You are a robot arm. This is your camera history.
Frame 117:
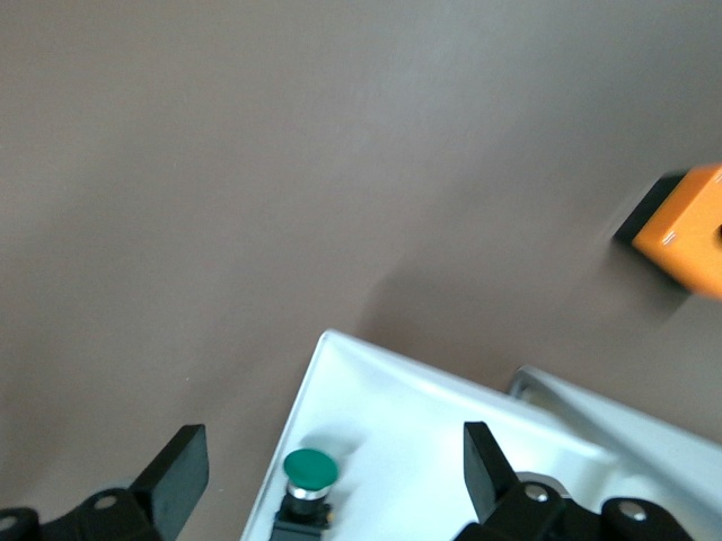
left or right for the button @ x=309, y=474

Looks like left.

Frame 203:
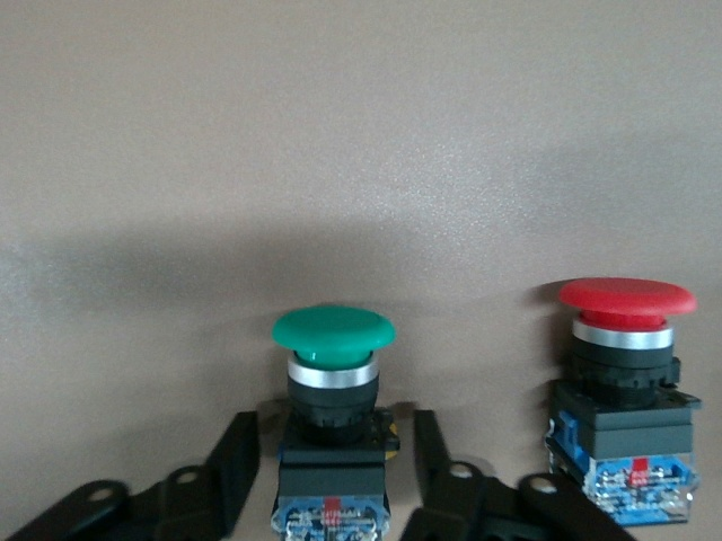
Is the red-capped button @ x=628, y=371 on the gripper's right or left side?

Going by the photo, right.

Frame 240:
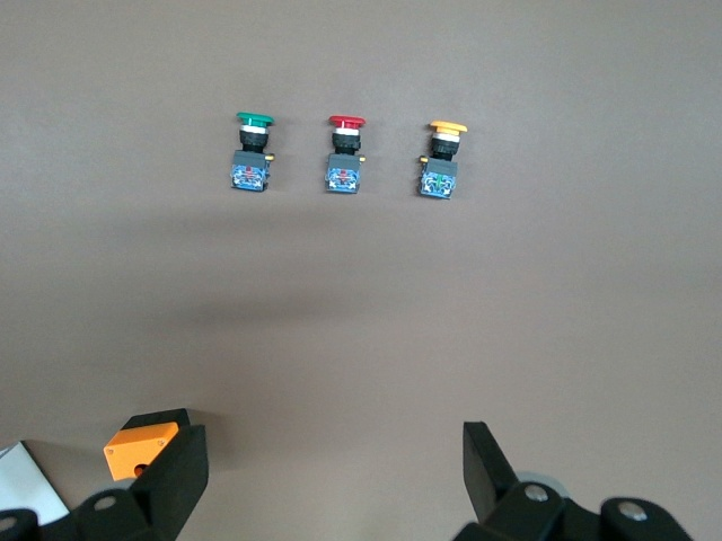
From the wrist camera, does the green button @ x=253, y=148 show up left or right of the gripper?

Left for the green button @ x=253, y=148.

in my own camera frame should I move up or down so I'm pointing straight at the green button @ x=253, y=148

Shift up, then it points at the green button @ x=253, y=148.

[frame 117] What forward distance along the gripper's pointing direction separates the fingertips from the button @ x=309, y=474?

Approximately 11.4 centimeters.

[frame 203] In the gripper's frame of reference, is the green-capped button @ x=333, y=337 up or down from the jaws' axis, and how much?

Just 4.4 centimeters up.

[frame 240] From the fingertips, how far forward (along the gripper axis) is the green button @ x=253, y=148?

Approximately 30.8 centimeters.

